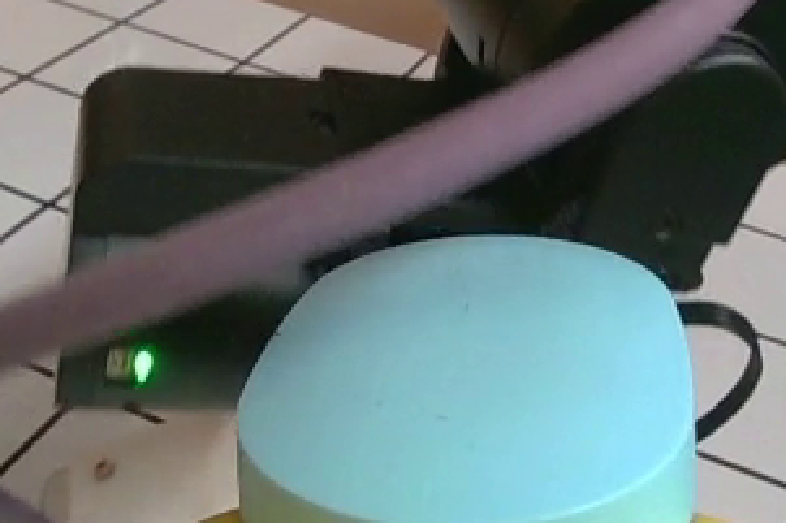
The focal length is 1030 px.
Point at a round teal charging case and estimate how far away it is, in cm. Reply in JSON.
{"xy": [467, 438], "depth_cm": 8.1}
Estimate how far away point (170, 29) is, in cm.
72.6
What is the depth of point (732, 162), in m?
0.180
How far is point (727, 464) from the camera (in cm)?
46.1
